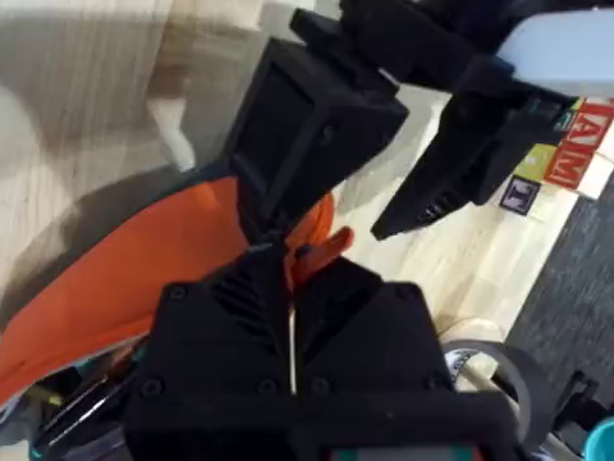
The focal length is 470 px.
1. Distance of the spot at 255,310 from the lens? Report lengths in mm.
135 millimeters
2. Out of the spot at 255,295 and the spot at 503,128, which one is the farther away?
the spot at 503,128
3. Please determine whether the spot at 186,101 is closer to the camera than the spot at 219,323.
nope
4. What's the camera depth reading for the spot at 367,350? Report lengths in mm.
121 millimeters
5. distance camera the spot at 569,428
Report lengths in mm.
2323 millimeters
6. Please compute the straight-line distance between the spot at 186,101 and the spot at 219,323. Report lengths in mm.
173 millimeters
